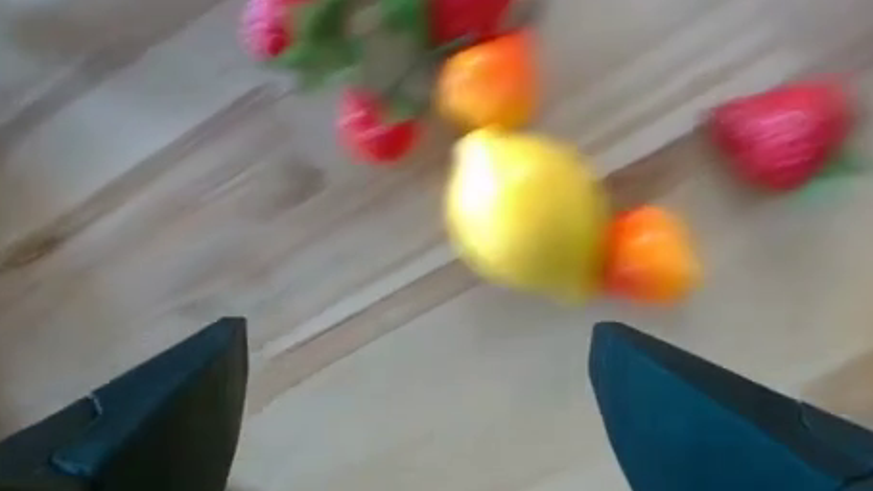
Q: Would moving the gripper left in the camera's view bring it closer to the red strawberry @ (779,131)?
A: no
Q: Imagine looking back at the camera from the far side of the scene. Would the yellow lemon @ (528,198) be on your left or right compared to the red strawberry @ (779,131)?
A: right
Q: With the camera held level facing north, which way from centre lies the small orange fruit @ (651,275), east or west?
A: east
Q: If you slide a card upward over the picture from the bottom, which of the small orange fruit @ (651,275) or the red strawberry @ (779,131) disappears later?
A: the red strawberry
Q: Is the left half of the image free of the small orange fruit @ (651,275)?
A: yes
